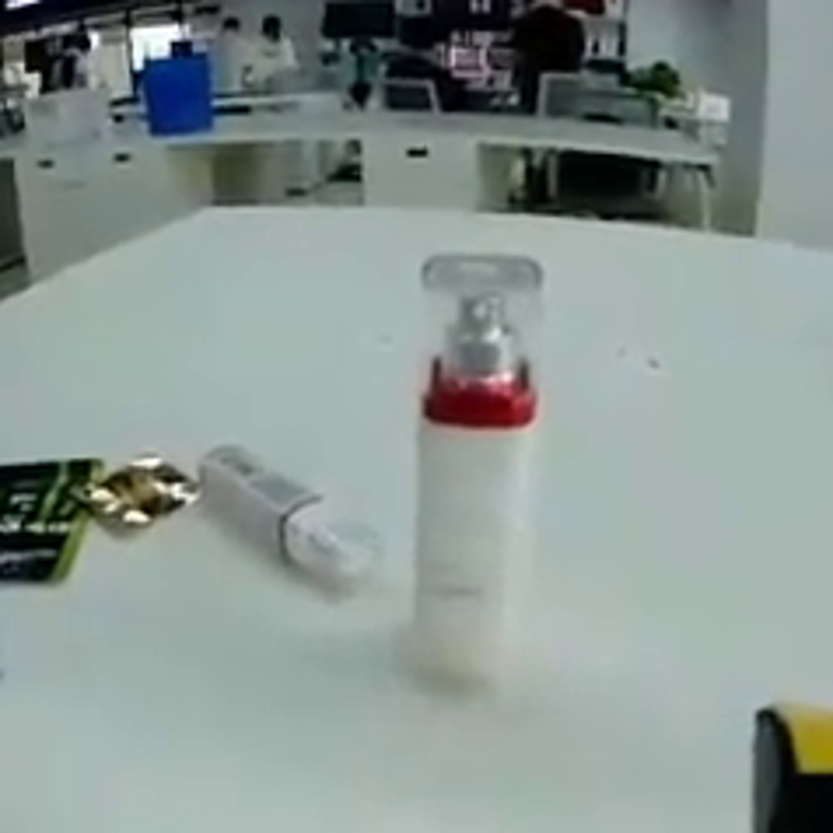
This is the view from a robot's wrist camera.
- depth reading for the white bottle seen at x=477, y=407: 9.1 inches
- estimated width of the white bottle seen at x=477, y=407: 1.4 inches
